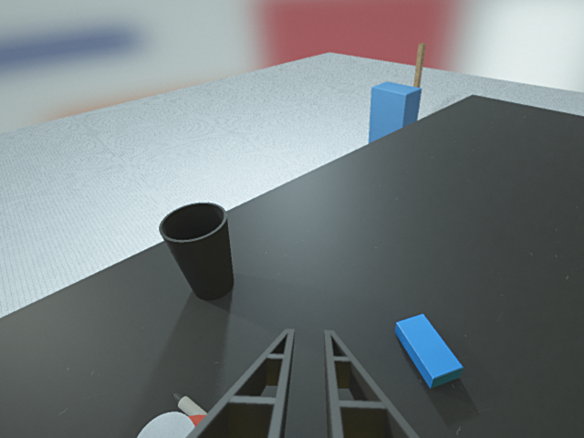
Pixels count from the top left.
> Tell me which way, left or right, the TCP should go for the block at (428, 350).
Right.
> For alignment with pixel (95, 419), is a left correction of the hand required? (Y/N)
Y.
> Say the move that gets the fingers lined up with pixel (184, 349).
Left by 5.3 inches and down by 5.1 inches.
